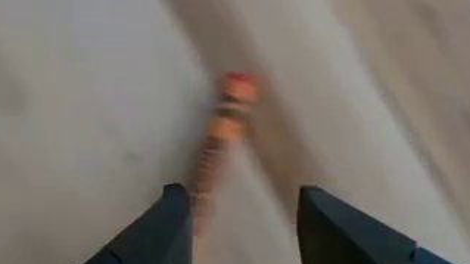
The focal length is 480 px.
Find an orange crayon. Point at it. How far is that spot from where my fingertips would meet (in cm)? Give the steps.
Where the fingertips would meet: at (253, 204), depth ≈ 10.9 cm
Orange crayon: at (237, 84), depth ≈ 13.4 cm
Forward = object depth - fingertip depth = 13.4 - 10.9 = 2.5 cm
Right of the fingertips ≈ -0.2 cm
Down from the fingertips ≈ -2.9 cm
Distance = √(forward² + right² + down²) = √(2.5² + (-0.2)² + (-2.9)²) = 3.8 cm
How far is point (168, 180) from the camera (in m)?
0.134
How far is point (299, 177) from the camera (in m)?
0.136
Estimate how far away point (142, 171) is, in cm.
13.4
